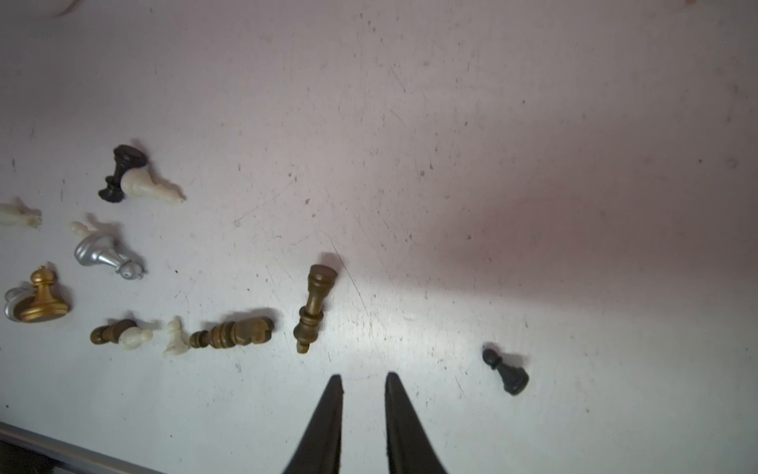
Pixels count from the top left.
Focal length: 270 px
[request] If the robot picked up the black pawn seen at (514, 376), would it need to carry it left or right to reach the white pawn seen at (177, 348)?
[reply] left
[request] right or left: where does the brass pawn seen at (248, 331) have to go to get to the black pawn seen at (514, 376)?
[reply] right
